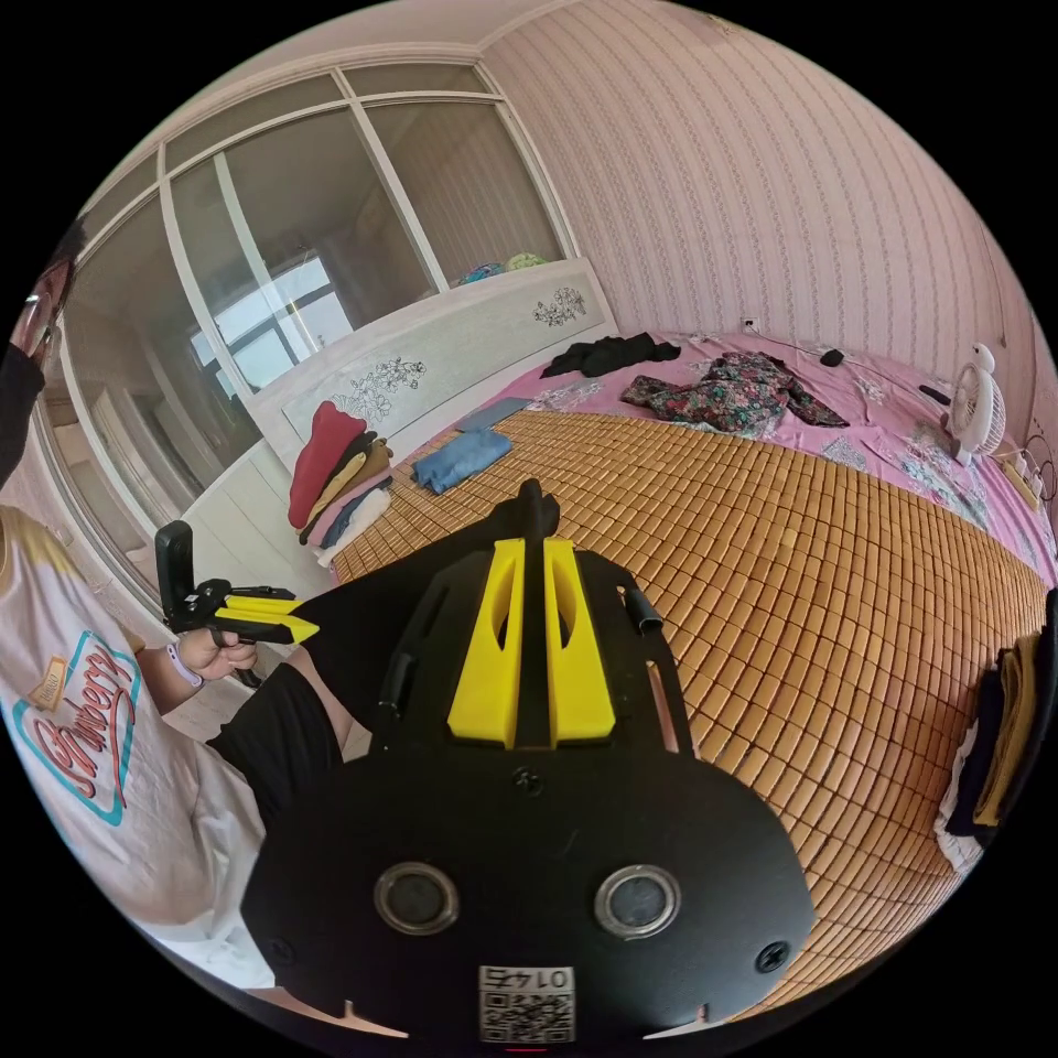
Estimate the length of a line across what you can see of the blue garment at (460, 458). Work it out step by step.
Real span ≈ 25.7 cm
Opposite edges: (420, 483), (499, 435)
Span in pixels = √((499 − 420)² + (483 − 435)²) = 92 px
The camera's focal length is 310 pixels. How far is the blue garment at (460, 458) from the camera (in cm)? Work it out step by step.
Depth = focal length × real span ÷ span in pixels = 310 × 25.7 ÷ 92 = 86.6 cm
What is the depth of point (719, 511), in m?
0.436
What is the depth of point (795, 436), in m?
0.485
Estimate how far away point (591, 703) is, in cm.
6.1
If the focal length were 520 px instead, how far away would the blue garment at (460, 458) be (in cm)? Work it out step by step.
Depth = focal length × real span ÷ span in pixels = 520 × 25.7 ÷ 92 = 145.3 cm
